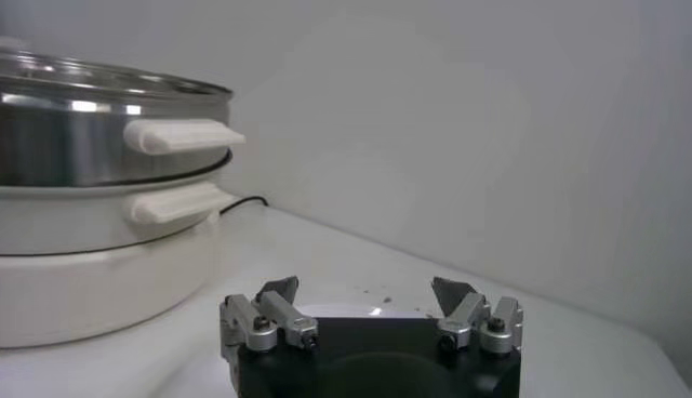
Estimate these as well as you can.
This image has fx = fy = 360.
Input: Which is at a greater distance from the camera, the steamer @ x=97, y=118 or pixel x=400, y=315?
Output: pixel x=400, y=315
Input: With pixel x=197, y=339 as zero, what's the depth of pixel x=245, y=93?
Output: 31 centimeters
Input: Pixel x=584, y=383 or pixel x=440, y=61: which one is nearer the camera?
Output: pixel x=584, y=383
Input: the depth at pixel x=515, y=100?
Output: 49 centimeters
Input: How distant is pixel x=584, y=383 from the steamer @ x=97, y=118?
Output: 51 centimeters
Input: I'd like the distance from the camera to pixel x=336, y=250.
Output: 57 centimeters
